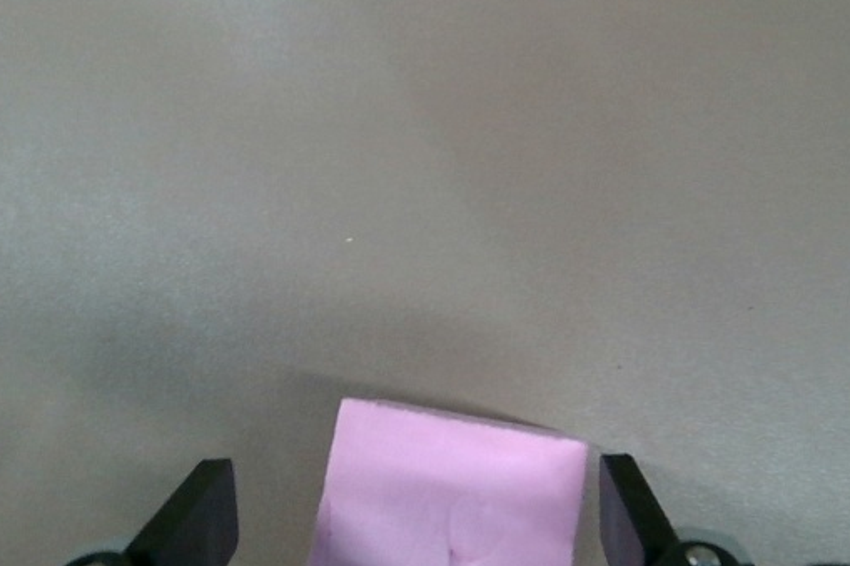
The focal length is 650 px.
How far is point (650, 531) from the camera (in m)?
0.116
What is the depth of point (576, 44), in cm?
23.5
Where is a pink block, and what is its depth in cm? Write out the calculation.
Pixel: (448, 516)
Endpoints: (320, 512), (573, 547)
Apparent size = √((573 − 320)² + (547 − 512)²) = 255 px
True size ≈ 5.8 cm
Depth = focal length × true size / apparent size = 650 × 5.8 / 255 = 14.8 cm
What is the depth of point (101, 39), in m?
0.248
